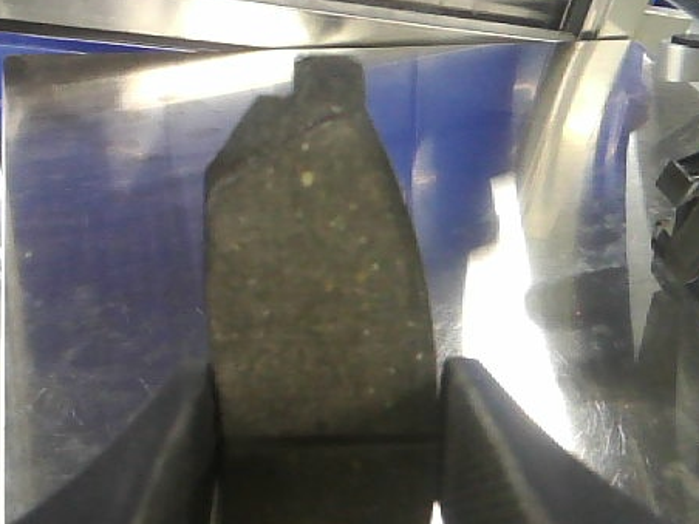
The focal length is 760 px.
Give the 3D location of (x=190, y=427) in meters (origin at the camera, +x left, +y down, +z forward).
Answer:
(0.020, 0.021, 0.096)

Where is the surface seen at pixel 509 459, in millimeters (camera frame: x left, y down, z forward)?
(-18, 22, 87)

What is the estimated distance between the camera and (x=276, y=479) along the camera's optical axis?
0.110 metres

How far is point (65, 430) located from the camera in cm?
34.4

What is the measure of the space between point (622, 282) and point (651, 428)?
11.4cm

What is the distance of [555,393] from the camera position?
0.414 meters

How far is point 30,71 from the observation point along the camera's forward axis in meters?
0.563

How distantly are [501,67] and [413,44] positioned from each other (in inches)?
3.35

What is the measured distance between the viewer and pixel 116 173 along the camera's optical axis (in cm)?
48.8

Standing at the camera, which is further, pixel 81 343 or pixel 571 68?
pixel 571 68

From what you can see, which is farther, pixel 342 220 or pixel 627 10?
pixel 627 10

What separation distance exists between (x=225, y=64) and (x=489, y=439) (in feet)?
1.864

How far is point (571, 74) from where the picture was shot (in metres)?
0.707

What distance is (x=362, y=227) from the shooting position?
107 mm

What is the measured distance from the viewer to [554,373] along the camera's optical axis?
0.424 m

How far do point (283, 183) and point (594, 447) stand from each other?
1.083 feet

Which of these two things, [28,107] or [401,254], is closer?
[401,254]

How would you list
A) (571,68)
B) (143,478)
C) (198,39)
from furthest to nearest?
(571,68)
(198,39)
(143,478)

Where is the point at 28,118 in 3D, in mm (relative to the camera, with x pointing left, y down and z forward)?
(221, -99, 517)

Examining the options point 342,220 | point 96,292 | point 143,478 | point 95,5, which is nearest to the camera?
point 143,478

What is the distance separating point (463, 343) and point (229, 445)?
0.331 m

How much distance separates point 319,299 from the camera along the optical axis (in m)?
0.106

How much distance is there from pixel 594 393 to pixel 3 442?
0.963 ft
